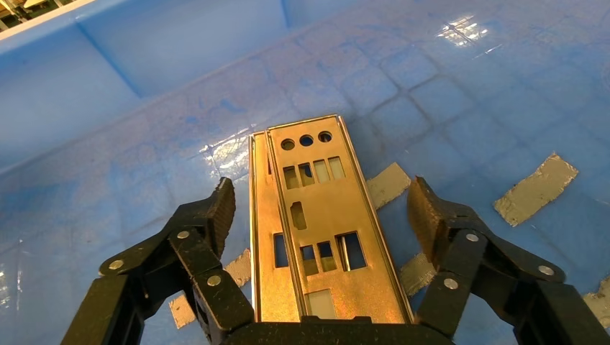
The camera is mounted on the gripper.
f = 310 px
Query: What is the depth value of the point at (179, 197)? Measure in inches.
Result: Roughly 7.1 inches.
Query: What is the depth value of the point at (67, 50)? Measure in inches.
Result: Roughly 7.1 inches.
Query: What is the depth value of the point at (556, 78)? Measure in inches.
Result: Roughly 7.0 inches.
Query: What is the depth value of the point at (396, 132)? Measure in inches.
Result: Roughly 7.1 inches.
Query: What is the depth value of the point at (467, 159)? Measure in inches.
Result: Roughly 6.5 inches.
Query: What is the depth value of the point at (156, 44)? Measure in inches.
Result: Roughly 7.9 inches.
